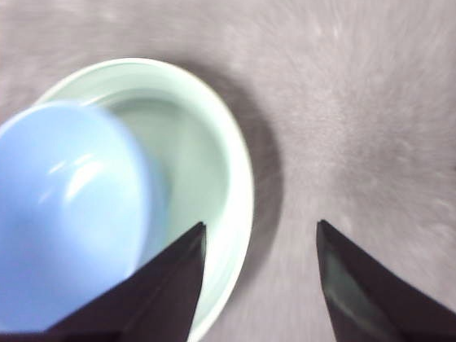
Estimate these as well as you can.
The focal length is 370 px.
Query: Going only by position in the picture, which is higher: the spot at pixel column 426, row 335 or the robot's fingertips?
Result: In the picture, the robot's fingertips appear higher than the spot at pixel column 426, row 335.
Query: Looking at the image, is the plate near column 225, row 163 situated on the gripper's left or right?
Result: Confirmed: left.
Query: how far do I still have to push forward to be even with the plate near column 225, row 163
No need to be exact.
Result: The plate near column 225, row 163: 0.11 meters.
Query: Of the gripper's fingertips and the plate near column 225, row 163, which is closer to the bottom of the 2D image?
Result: The gripper's fingertips are closer to the bottom edge than the plate near column 225, row 163.
